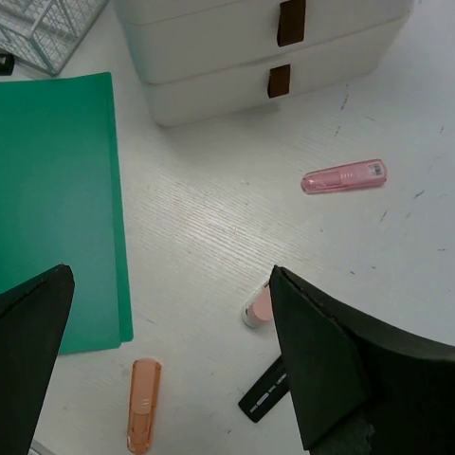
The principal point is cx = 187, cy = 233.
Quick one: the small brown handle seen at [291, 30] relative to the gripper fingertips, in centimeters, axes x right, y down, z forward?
(9.2, -18.3, 15.4)
